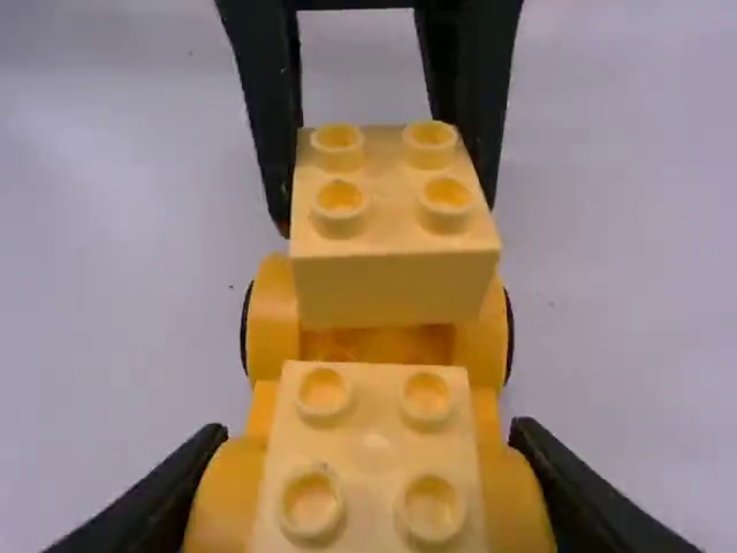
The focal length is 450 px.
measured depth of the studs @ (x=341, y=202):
8 centimetres
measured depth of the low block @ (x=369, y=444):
7 centimetres
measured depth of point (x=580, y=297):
14 centimetres
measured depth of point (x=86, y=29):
29 centimetres
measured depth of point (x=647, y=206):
17 centimetres
